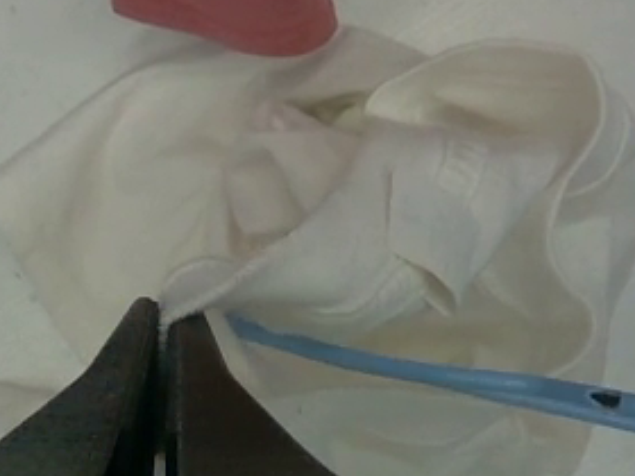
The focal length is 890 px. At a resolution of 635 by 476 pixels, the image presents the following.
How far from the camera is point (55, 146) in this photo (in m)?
0.412

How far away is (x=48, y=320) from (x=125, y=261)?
47 mm

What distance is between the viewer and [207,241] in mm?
414

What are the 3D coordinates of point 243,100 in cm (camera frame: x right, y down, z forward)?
(-3.6, -6.6, 42.1)

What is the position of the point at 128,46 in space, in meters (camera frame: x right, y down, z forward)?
(-0.093, -0.094, 0.423)

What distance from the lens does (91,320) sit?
16.31 inches

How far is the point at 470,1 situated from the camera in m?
0.430

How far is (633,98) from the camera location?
0.431 metres

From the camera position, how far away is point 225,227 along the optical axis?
407 mm

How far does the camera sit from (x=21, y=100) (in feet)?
1.375

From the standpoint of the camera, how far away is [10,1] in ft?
1.381
